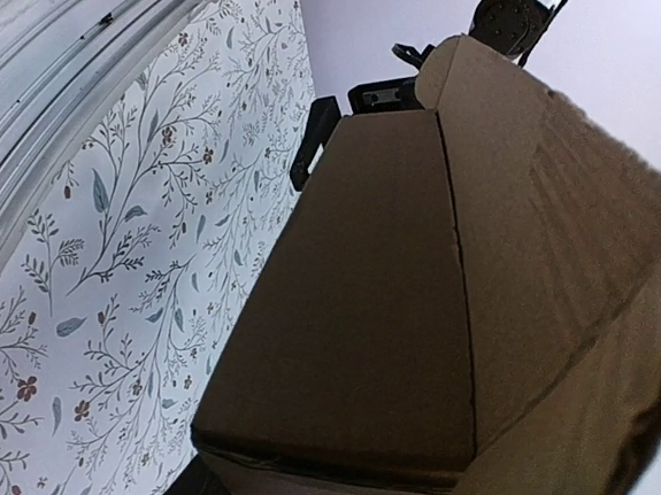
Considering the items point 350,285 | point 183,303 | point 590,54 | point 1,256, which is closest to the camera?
point 350,285

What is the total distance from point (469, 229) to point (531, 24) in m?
0.301

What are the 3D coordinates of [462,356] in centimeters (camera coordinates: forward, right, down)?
(6.7, 2.4, 2.0)

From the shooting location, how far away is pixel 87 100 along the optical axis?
8.83 inches

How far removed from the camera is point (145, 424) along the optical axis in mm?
336

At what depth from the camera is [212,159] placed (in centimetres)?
40.5

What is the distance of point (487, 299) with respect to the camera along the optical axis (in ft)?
0.234

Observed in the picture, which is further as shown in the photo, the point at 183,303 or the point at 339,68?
the point at 339,68

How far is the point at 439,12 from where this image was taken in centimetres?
56.0

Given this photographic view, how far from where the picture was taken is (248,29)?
1.375 ft

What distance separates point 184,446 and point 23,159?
0.372 metres

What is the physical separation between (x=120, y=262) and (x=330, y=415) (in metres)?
0.284

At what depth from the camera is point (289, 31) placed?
53.9cm

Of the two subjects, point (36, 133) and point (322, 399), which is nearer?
point (322, 399)

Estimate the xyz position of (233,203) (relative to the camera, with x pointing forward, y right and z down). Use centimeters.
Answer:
(47.3, -11.9, -5.4)

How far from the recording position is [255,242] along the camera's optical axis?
55.8cm

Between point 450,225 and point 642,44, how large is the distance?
74.3 centimetres

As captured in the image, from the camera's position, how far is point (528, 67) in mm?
594

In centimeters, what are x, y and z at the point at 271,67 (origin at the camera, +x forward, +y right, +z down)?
(50.9, -8.3, -25.4)

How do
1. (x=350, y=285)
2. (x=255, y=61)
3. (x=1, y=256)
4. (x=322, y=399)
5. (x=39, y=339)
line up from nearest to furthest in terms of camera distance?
(x=322, y=399)
(x=350, y=285)
(x=1, y=256)
(x=39, y=339)
(x=255, y=61)

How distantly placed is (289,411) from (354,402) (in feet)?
0.037

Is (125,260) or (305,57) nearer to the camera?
(125,260)

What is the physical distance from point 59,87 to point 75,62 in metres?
0.022
